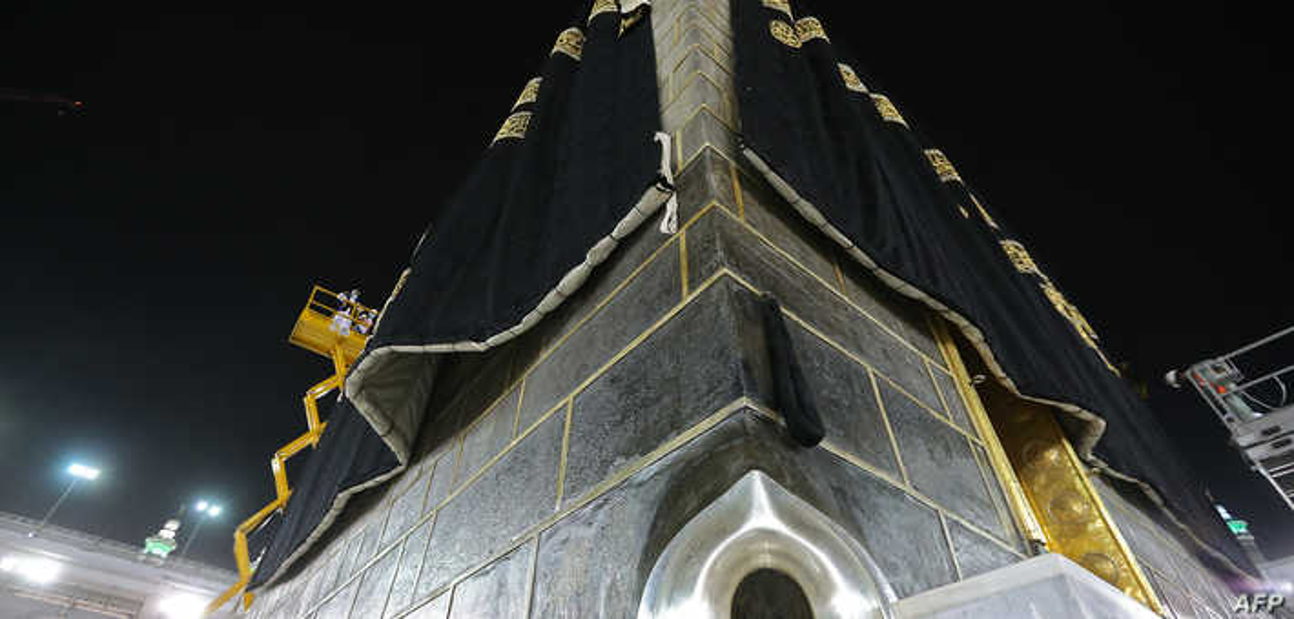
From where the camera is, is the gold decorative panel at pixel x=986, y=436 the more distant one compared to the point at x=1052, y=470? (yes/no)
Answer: No.
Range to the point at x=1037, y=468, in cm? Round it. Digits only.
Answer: 526
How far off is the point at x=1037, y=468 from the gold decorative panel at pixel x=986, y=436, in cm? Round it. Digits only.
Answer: 141
